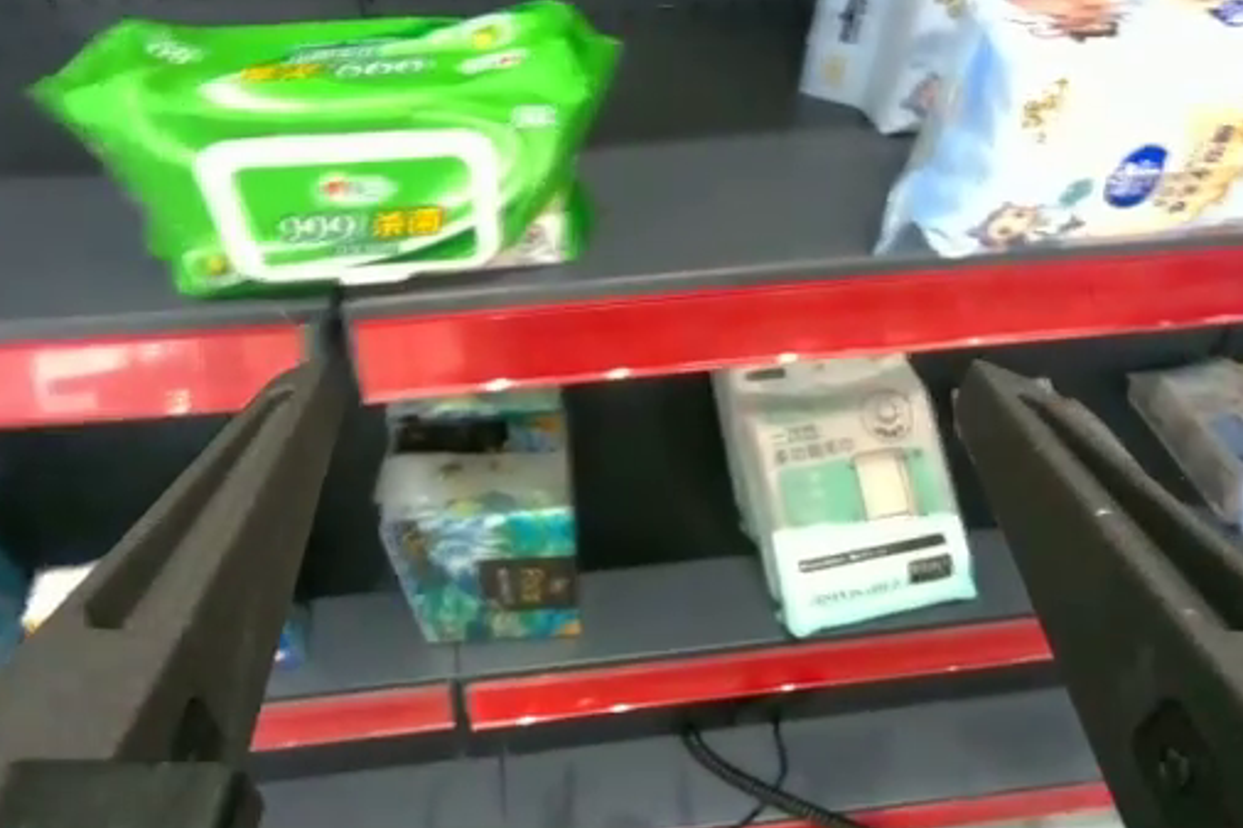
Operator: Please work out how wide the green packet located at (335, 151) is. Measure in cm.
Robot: 10.7 centimetres
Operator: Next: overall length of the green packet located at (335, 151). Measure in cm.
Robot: 19.0 centimetres
